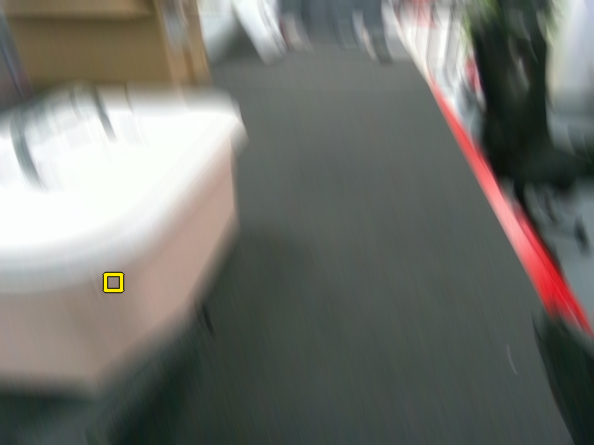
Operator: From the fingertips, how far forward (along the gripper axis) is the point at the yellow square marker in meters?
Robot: 0.133
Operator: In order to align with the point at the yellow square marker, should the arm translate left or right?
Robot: left
